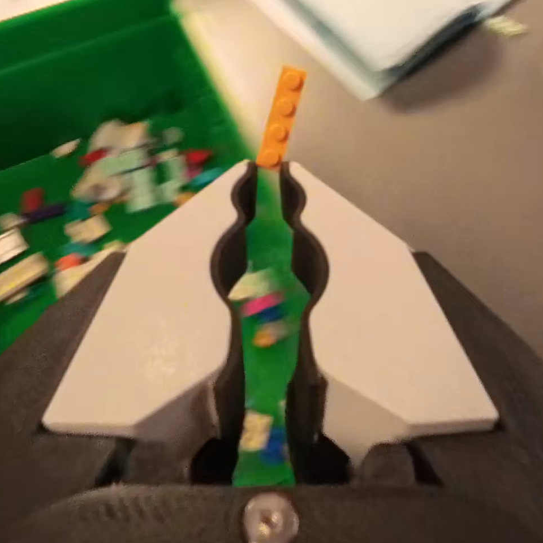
Operator: Compute the depth of point <246, 476> in camera coordinates. (in cm)
Robot: 26.1cm
Operator: What is the distance between the camera and point <367, 354> (cm)?
Robot: 7.6cm
Operator: I'm trying to figure out if point <78, 123> or point <184, 408> is closer to the camera. Which?
Robot: point <184, 408>
Operator: Please identify which of point <520, 397> and point <503, 125> is nearest the camera.
Robot: point <520, 397>
Operator: Say the depth of point <115, 4>. (in cm)
Robot: 24.8cm
Operator: Distance, point <184, 408> to point <367, 354> (cm)?
Robot: 3.0cm
Operator: Can you estimate how far point <503, 125> is from point <115, 4> (cm)?
Robot: 27.5cm
